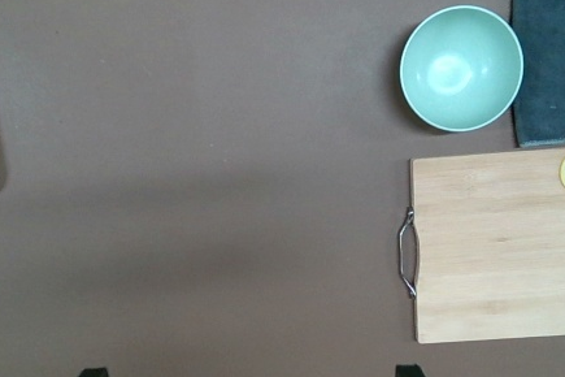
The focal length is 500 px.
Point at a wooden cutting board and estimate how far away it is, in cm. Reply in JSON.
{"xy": [513, 248], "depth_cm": 61.5}
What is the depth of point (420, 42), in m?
0.561
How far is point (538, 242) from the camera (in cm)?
61.3
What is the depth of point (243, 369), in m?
0.662
